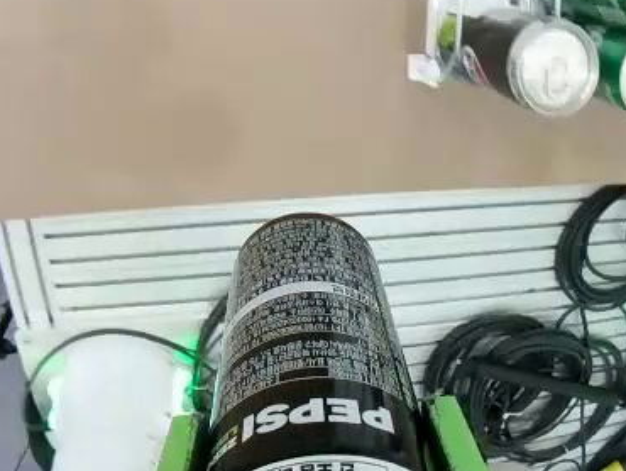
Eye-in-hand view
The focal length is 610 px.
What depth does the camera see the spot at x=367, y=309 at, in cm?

16.4 cm

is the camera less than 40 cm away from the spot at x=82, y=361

no

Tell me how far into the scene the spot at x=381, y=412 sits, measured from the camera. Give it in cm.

12.5 cm

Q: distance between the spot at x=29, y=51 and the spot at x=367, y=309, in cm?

36.9 cm

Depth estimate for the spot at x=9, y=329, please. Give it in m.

1.204 m

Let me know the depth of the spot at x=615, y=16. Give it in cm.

33.8 cm

